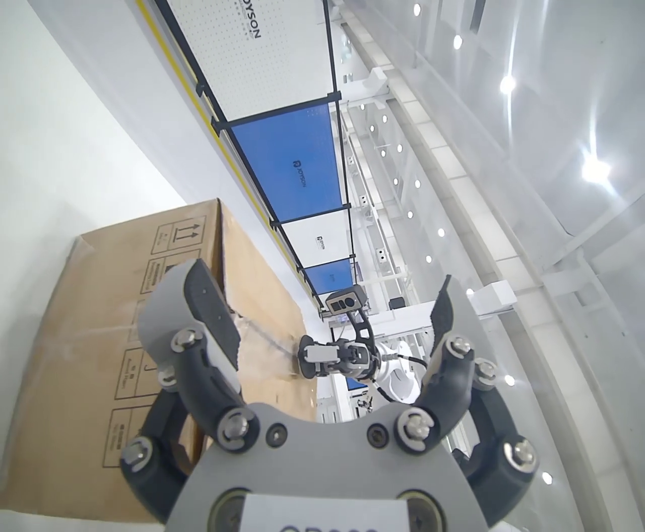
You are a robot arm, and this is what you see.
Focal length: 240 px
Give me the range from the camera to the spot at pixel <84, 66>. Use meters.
About 0.902 meters.
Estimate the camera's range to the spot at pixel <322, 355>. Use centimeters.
Approximately 34.1 centimeters.
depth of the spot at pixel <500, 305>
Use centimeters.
The depth is 456.6 centimeters.
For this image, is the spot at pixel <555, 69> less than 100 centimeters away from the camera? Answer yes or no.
no
